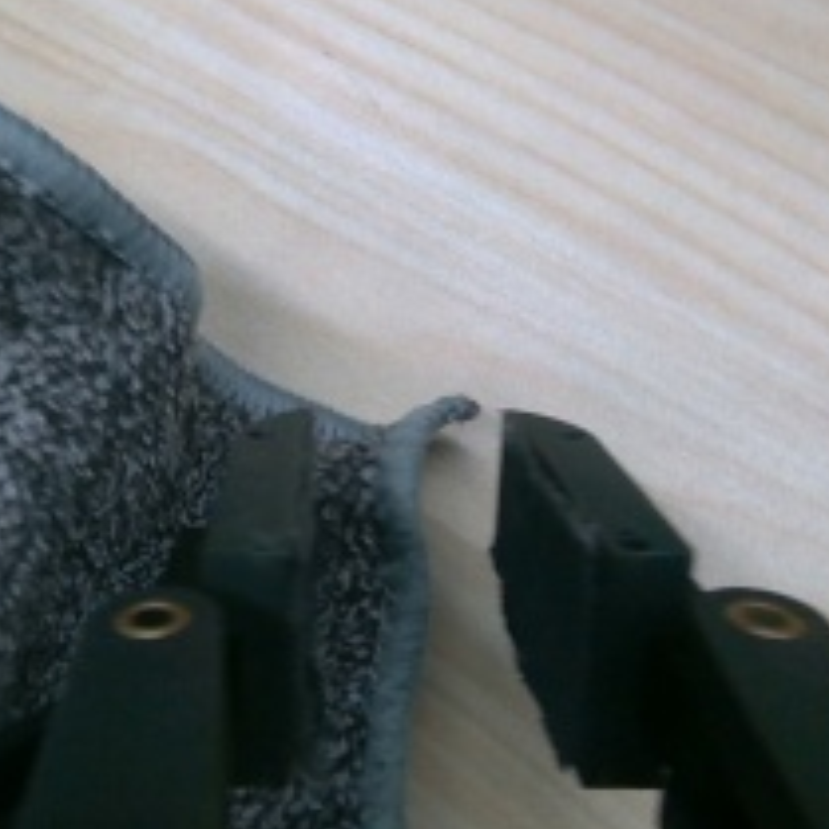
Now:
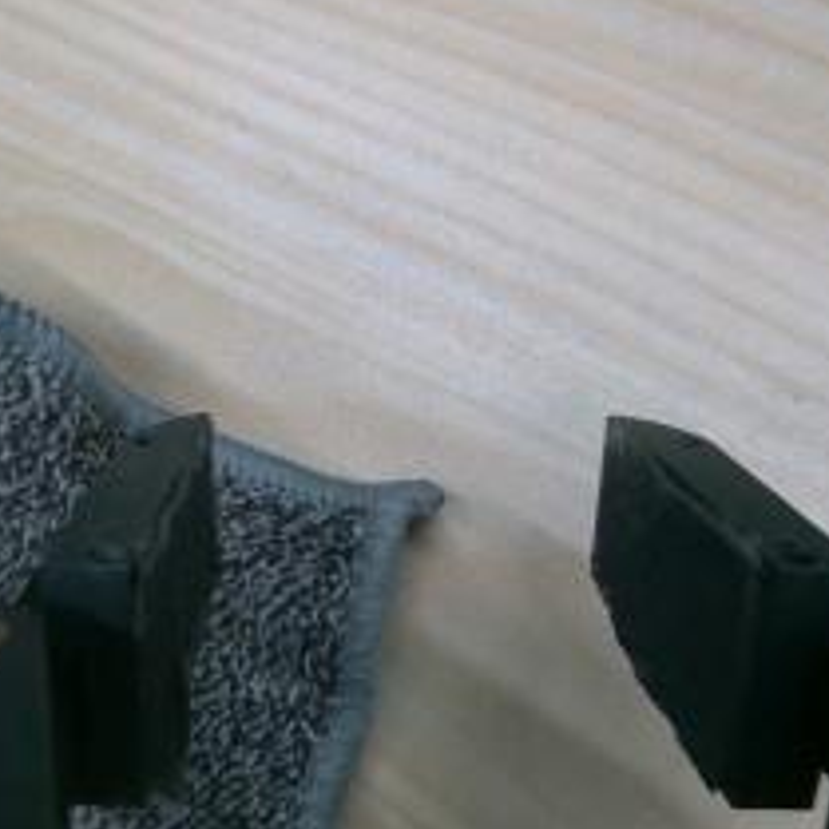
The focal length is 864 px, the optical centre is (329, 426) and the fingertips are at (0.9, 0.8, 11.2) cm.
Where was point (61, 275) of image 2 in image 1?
[146, 193]
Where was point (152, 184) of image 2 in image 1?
[236, 105]
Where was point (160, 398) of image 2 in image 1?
[252, 343]
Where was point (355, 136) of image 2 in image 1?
[440, 70]
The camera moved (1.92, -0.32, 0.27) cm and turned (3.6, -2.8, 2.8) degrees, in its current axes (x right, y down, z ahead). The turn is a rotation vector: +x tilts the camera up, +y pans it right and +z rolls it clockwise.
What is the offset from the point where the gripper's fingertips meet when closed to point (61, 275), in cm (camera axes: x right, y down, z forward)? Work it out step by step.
In image 1: (146, 193)
Lens distortion: small
Corrected for the turn = (146, 193) rotated by (-3.6, 2.8, -2.8) degrees = (182, 260)
Parallax in x = 182 - 61 = 121 px
Pixels from centre = 182 - 329 = -147 px
Depth = (focal length * move right - pixels from centre * move ahead) / parallax = (864 * 1.92 - (-147) * 0.27) / 121 = (1658.88 - (-39.69)) / 121 = 1698.57 / 121 = 14.0 cm
Right of the camera = (x - centre x) * depth / focal length = (61 - 329) * 14.0 / 864 = -4.3 cm
Down from the camera = (y - centre y) * depth / focal length = (275 - 426) * 14.0 / 864 = -2.4 cm
Offset = (right, down, depth) - fingertips = (-4.3, -2.4, 14.0) - (0.9, 0.8, 11.2) = (-5.2, -3.2, 2.8) cm
Is that point where the fingertips would close? no
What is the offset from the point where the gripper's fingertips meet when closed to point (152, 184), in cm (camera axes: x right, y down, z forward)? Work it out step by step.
In image 1: (236, 105)
Lens distortion: small
Corrected for the turn = (236, 105) rotated by (-3.6, 2.8, -2.8) degrees = (266, 170)
Parallax in x = 266 - 152 = 114 px
Pixels from centre = 266 - 329 = -63 px
Depth = (focal length * move right - pixels from centre * move ahead) / parallax = (864 * 1.92 - (-63) * 0.27) / 114 = (1658.88 - (-17.01)) / 114 = 1675.89 / 114 = 14.7 cm
Right of the camera = (x - centre x) * depth / focal length = (152 - 329) * 14.7 / 864 = -3.0 cm
Down from the camera = (y - centre y) * depth / focal length = (184 - 426) * 14.7 / 864 = -4.1 cm
Offset = (right, down, depth) - fingertips = (-3.0, -4.1, 14.7) - (0.9, 0.8, 11.2) = (-3.9, -4.9, 3.5) cm
Is that point where the fingertips would close? no
